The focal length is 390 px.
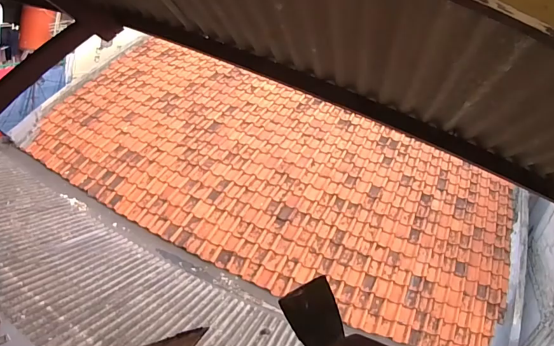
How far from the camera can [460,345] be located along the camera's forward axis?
132.60 inches

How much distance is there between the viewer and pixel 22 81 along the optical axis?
1.090 m

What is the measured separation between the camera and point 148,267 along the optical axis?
3.393m

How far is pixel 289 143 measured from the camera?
5135 millimetres

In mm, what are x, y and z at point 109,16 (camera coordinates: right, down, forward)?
(-631, -575, 1291)

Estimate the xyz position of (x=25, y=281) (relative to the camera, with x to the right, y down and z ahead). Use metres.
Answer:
(-1.891, 0.813, 2.434)

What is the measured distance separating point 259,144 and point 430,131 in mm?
3786

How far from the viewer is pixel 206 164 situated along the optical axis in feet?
15.359

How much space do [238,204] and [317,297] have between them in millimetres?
3942

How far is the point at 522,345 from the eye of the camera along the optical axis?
3.425 meters

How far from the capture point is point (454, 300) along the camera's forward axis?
3788mm

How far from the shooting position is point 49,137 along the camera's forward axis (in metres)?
4.572

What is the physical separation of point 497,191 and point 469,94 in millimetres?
4890

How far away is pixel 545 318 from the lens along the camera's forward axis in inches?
133.05

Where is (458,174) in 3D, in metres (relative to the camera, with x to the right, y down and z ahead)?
(2.495, 0.026, 5.037)
